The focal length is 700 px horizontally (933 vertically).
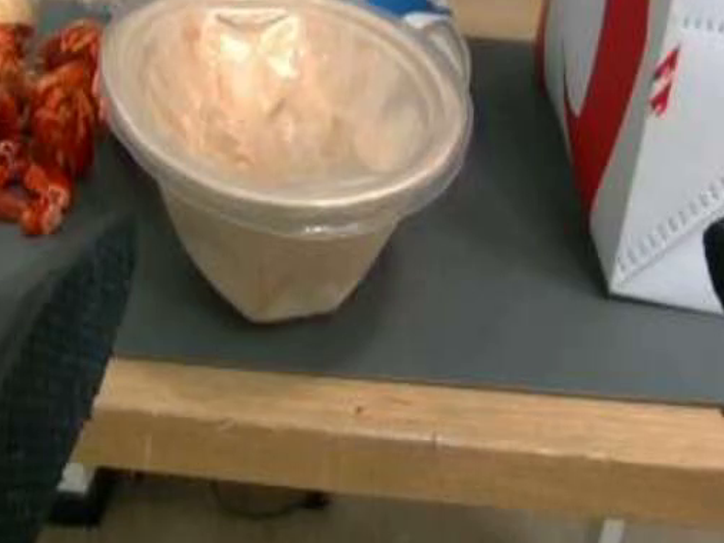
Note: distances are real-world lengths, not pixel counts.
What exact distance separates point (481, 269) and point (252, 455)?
0.128 metres

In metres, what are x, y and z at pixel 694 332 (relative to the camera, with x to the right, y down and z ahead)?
(0.136, 0.019, 0.285)

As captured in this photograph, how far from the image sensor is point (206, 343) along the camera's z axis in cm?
25.7

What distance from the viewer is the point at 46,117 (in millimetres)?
346

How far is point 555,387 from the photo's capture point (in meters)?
0.249

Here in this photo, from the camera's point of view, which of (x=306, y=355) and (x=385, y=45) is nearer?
(x=306, y=355)

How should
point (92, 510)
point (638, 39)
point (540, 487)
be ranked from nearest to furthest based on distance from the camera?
1. point (540, 487)
2. point (638, 39)
3. point (92, 510)

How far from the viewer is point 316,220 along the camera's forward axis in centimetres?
22.3

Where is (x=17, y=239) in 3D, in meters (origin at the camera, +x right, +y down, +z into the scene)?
(-0.154, -0.011, 0.310)

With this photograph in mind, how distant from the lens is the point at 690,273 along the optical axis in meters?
0.294

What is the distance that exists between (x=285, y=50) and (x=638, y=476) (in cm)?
23.7

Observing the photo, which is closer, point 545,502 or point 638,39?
point 545,502

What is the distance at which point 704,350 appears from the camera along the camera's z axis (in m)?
0.275

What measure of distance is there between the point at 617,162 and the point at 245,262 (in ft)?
0.561

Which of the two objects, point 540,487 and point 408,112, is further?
point 408,112

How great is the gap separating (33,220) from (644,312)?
0.887ft

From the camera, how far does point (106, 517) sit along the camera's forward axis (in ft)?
4.049

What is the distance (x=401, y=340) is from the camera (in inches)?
10.45

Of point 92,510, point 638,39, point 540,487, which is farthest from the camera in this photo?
point 92,510

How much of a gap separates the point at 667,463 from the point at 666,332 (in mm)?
72

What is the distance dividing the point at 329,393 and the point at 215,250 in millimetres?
56

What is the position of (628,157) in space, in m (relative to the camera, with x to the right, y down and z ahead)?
(0.114, -0.037, 0.295)

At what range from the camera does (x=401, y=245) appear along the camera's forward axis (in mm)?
320
